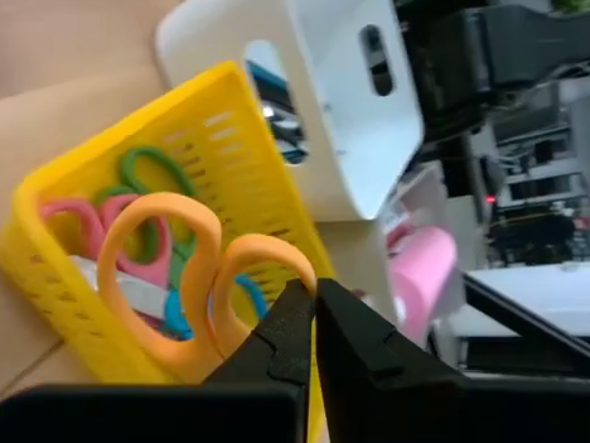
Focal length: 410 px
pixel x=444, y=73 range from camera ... 34cm
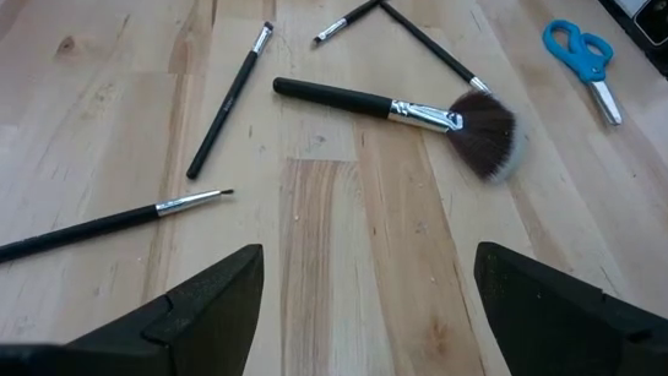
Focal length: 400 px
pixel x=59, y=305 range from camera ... 15cm
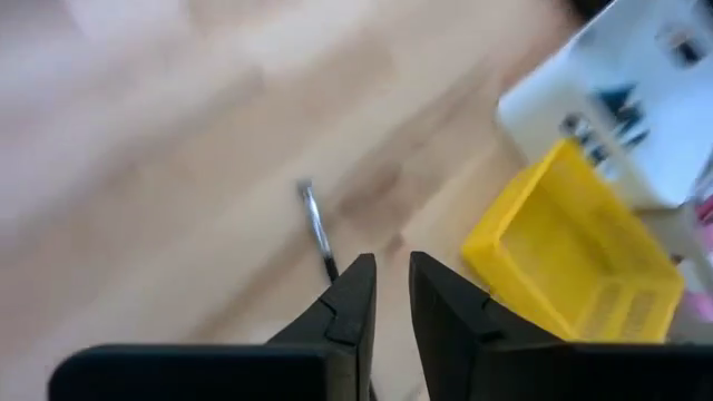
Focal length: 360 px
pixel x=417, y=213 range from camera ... 26cm
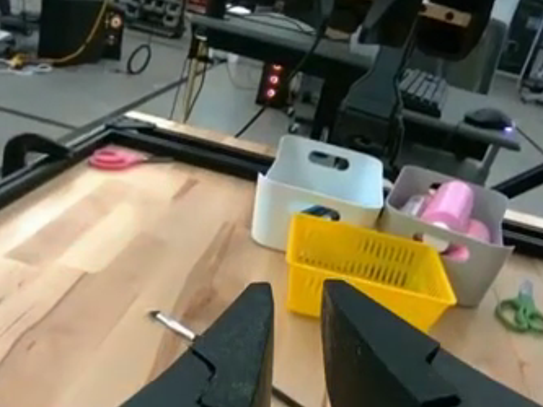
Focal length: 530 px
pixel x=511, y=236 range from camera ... 72cm
